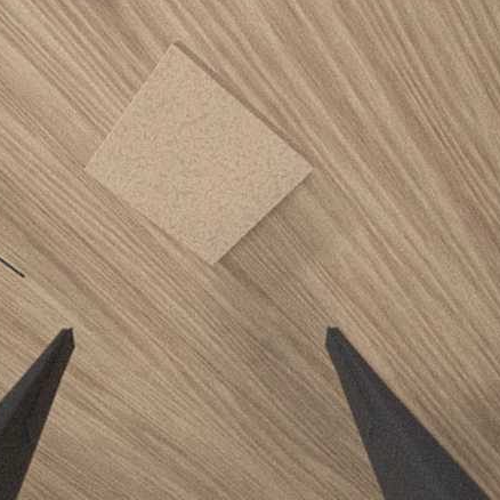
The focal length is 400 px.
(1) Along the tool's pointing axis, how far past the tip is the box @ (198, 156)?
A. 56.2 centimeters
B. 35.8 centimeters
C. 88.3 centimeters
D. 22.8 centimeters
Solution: D
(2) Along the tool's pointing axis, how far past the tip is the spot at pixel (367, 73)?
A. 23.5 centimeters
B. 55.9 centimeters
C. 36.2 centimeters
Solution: A
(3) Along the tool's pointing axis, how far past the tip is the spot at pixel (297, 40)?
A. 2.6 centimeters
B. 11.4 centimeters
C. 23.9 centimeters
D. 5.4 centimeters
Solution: C
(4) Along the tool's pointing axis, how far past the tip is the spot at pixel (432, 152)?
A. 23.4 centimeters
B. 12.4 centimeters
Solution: A
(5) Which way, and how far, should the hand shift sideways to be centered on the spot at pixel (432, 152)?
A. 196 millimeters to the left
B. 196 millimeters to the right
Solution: B
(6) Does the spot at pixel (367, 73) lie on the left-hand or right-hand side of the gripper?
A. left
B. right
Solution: B
